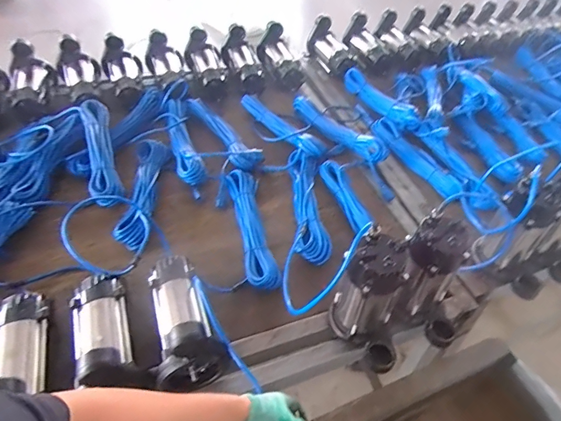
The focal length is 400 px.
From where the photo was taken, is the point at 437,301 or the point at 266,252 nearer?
the point at 437,301

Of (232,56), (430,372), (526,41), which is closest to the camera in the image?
(430,372)

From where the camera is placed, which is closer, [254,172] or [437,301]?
[437,301]

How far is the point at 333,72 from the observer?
1.449 meters

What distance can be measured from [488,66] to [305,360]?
128.1 cm

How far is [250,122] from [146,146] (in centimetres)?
31.2

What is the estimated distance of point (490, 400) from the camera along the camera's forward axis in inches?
29.92

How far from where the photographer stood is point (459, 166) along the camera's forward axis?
1.127 m

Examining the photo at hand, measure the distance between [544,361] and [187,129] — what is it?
1671 millimetres

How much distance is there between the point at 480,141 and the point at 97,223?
3.606 feet

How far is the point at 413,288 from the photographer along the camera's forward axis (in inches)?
29.83

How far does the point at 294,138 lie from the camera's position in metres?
1.127

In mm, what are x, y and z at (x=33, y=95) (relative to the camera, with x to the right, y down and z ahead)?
(-653, -307, 1128)

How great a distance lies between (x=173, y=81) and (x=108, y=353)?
821 mm

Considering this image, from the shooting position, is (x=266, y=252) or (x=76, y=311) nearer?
(x=76, y=311)

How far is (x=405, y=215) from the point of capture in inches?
39.67

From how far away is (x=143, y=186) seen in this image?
99.9 centimetres

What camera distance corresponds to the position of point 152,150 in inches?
42.44

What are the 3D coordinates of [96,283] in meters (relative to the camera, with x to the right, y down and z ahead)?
(-0.327, 0.131, 0.749)

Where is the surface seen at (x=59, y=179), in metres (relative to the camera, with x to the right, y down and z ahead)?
(-0.535, -0.075, 1.025)

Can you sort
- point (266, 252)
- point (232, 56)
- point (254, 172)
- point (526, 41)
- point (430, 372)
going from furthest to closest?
point (526, 41), point (232, 56), point (254, 172), point (266, 252), point (430, 372)

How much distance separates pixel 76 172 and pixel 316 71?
0.872 metres

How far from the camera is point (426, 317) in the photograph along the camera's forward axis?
78.6 cm
